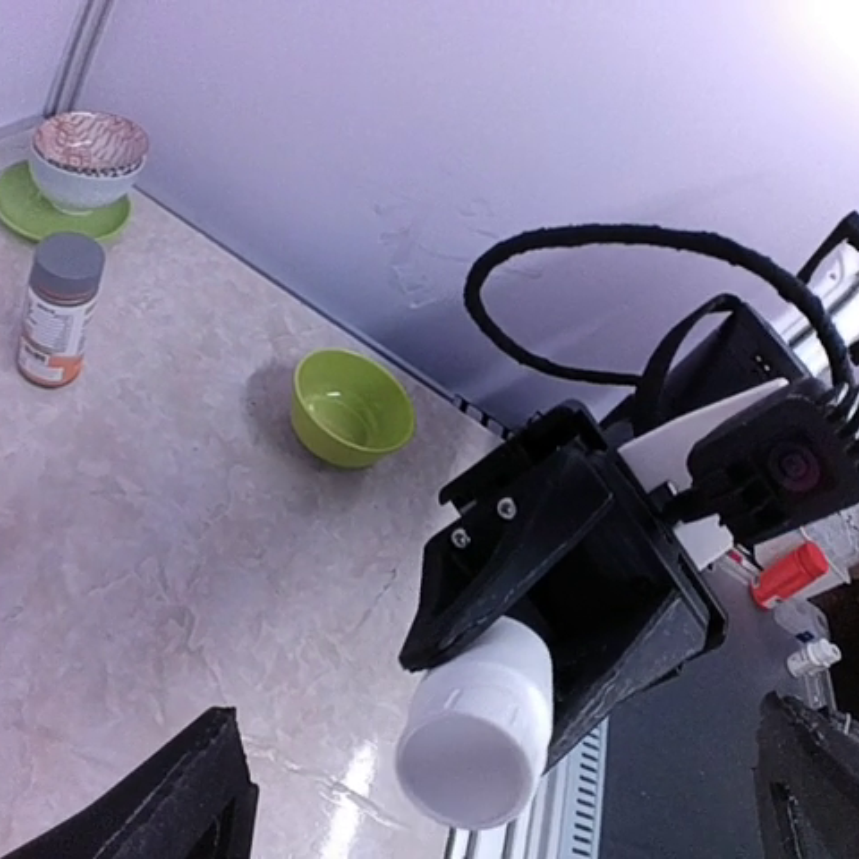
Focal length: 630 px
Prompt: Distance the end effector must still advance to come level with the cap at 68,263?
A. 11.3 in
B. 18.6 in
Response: A.

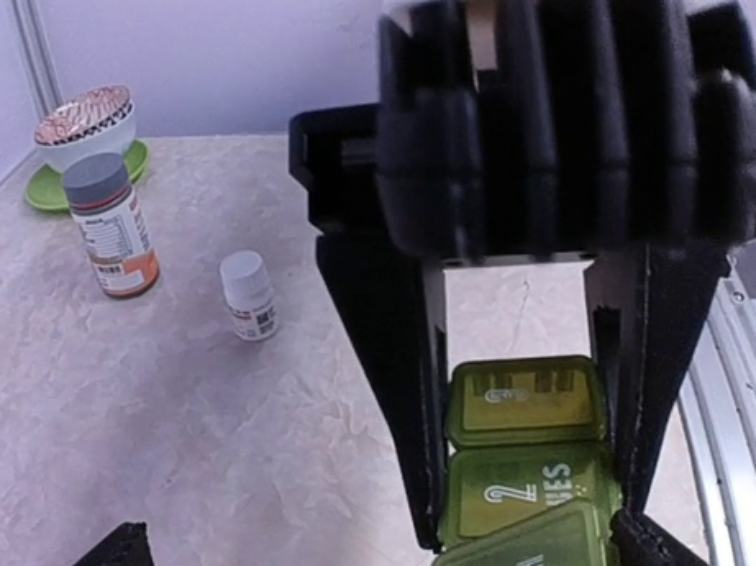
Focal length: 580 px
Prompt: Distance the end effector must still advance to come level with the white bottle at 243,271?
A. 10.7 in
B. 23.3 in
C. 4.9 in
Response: A.

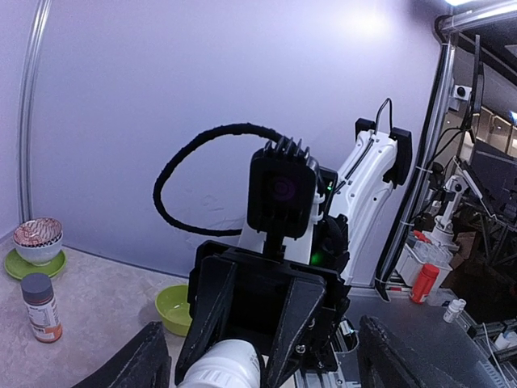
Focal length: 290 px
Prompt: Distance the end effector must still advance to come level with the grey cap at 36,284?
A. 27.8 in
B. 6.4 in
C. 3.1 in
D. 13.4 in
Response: B.

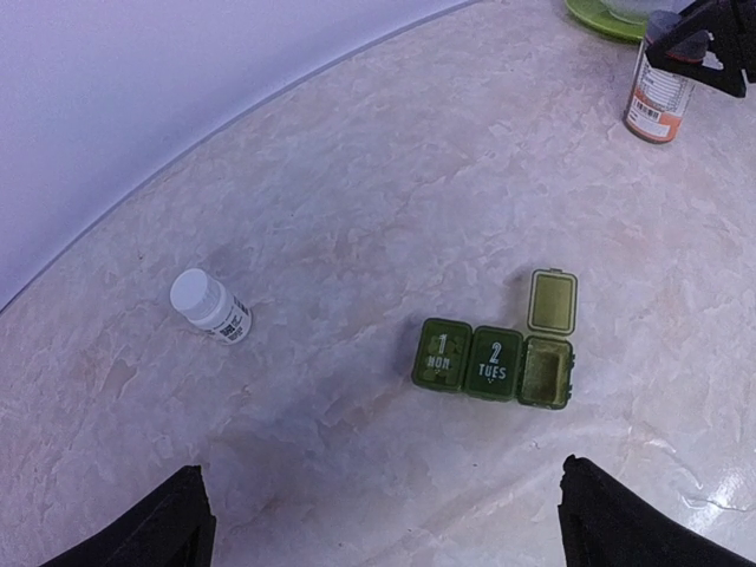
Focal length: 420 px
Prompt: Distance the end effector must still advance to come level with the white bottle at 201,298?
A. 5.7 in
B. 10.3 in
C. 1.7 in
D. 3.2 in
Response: A.

